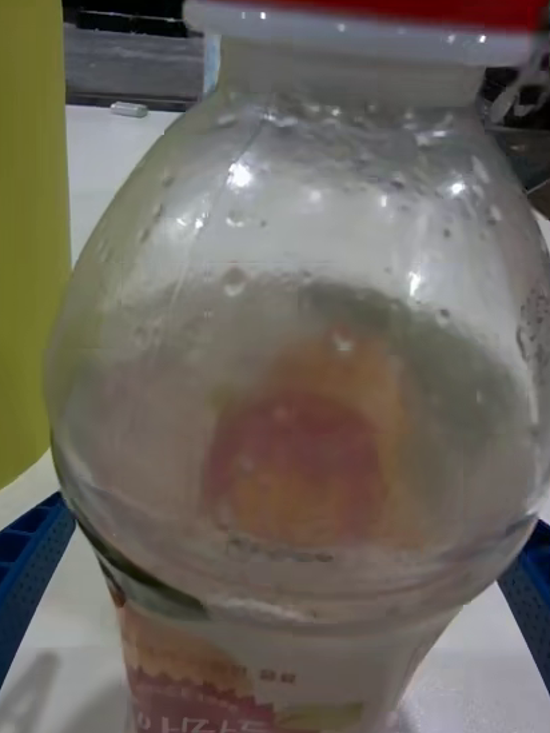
farther object (the spot at pixel [8, 16] | the spot at pixel [35, 337])	spot at pixel [35, 337]
the spot at pixel [56, 726] → the spot at pixel [8, 16] length (centimetres)	21.0
more distant: the spot at pixel [56, 726] or the spot at pixel [60, 234]	spot at pixel [60, 234]
distant one of the spot at pixel [78, 689], the spot at pixel [59, 226]	spot at pixel [59, 226]
depth to the spot at pixel [52, 290] (centimetres)	21.0
3D dist the spot at pixel [60, 234] to the spot at pixel [52, 290] (centimetres)	2.3
